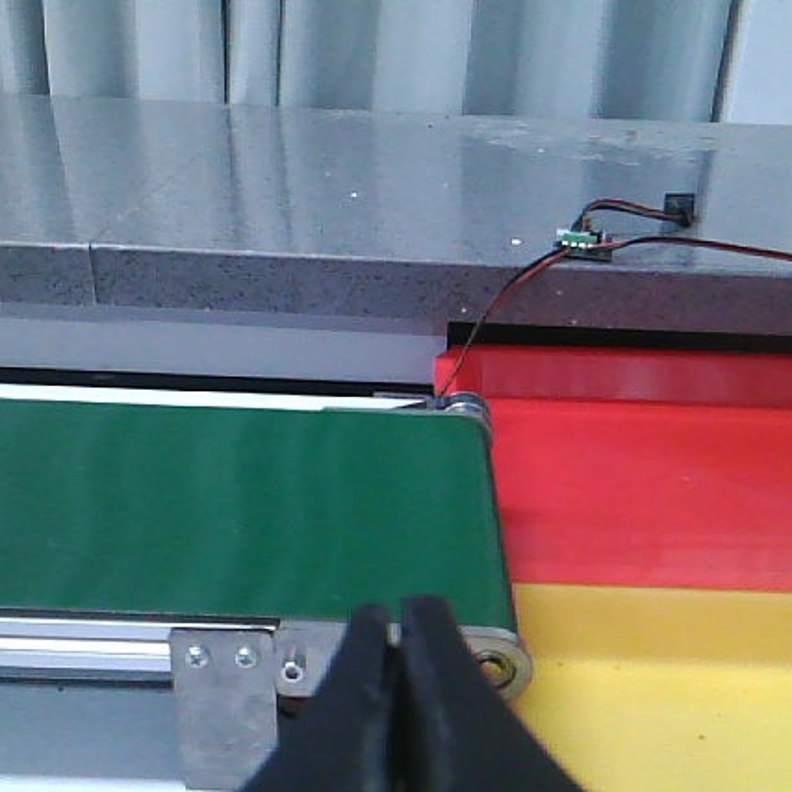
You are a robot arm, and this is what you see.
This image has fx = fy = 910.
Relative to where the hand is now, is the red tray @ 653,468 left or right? right
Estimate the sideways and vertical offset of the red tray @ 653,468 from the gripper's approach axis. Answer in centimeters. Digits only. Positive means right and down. +14.5, +13.7
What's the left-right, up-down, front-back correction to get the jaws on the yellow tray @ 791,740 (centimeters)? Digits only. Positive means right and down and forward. +14.3, +15.7, +18.0
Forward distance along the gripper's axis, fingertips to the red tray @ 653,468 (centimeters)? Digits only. 38.6
